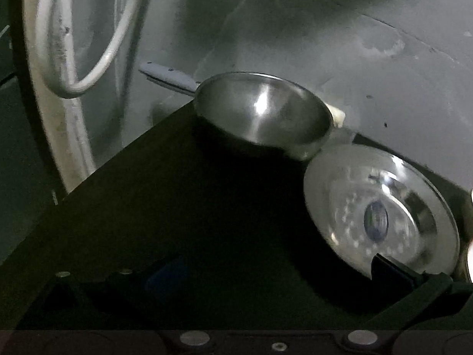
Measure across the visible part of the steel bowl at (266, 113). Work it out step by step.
Physical size ≈ 13.0 cm
Edge pixels: (194, 105), (333, 124)
Apparent size = sqrt((333 - 194)^2 + (124 - 105)^2) = 140 px
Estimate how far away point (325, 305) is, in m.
0.19
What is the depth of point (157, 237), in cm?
19.6
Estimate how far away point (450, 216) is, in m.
0.25
